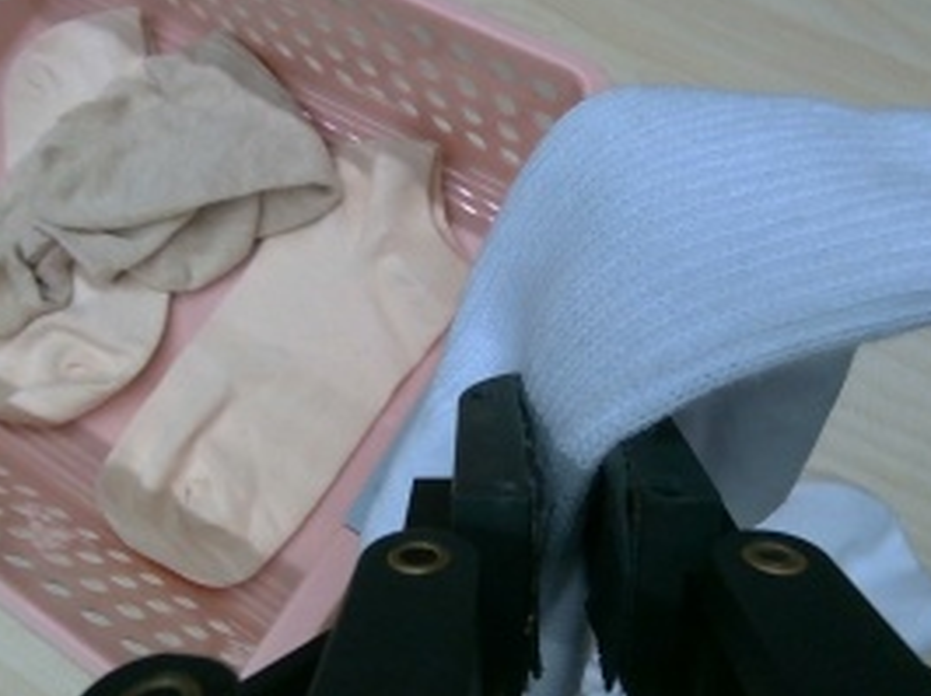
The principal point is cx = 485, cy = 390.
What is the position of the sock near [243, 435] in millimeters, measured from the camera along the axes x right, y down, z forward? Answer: (-90, 17, 282)
